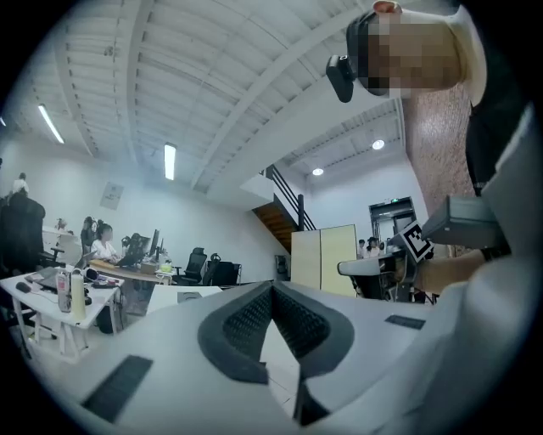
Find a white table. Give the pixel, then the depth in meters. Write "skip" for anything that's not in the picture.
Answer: (165,296), 0.84 m
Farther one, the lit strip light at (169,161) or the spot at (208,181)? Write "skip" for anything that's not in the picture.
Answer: The spot at (208,181).
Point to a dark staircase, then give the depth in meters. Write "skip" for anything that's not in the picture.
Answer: (277,223), 6.20 m
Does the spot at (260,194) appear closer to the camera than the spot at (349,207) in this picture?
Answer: Yes.
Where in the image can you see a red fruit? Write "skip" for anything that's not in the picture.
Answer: skip
